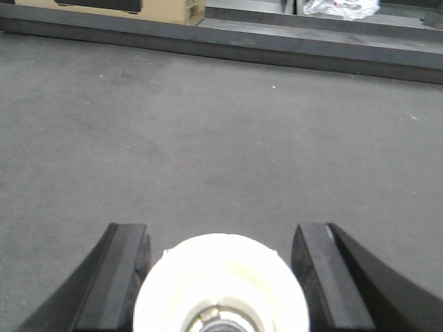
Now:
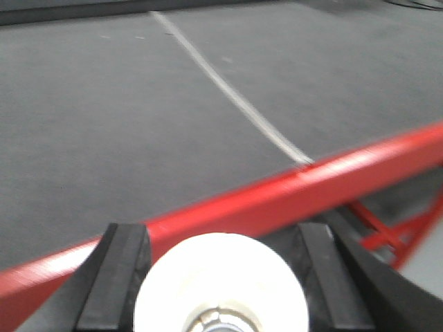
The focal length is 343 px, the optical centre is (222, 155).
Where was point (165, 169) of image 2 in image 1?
[250, 214]
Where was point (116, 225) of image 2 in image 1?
on the gripper
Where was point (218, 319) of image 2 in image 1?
moved
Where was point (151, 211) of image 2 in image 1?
hidden
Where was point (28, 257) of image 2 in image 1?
hidden
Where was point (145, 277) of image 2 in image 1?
on the gripper
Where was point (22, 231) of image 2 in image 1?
hidden
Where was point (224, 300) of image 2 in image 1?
moved
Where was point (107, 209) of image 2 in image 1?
hidden
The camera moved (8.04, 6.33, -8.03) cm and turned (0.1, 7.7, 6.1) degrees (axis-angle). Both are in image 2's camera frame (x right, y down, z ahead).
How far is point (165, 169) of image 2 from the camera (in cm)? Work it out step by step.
Same point in image 1: (250, 214)
Lens distortion: small
Without the rotation = (250, 214) rotated by (-0.1, -7.7, -6.1) degrees = (210, 214)
Parallax in x = 210 - 165 = 45 px
Pixels from centre = 210 - 222 = -12 px
Depth = (focal length * move right - pixels from centre * move ahead) / parallax = (343 * 8.04 - (-12) * (-8.03)) / 45 = (2757.72 - 96.36) / 45 = 2661.36 / 45 = 59.1 cm
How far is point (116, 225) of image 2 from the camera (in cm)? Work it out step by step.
Same point in image 1: it moves with the camera, so can't triangulate
Estimated depth ~ 10.9 cm
